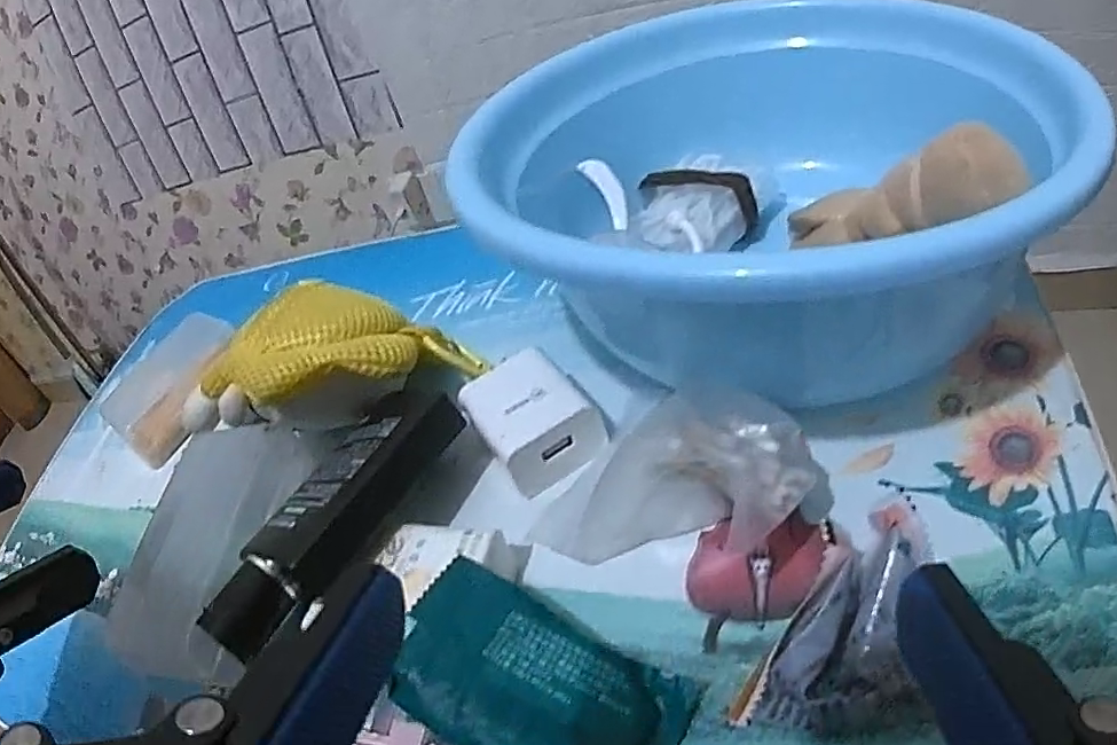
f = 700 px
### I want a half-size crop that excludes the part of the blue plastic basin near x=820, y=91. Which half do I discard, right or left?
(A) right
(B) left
A

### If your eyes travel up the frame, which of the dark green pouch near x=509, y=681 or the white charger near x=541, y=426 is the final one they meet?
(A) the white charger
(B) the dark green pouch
A

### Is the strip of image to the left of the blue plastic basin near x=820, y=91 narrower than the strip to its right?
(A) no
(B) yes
A

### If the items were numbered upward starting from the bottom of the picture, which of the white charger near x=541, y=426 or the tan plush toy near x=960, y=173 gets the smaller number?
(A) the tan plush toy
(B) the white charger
B

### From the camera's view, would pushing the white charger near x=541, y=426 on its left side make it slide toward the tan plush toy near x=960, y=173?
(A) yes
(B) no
A

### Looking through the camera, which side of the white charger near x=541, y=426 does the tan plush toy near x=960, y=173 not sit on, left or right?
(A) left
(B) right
A

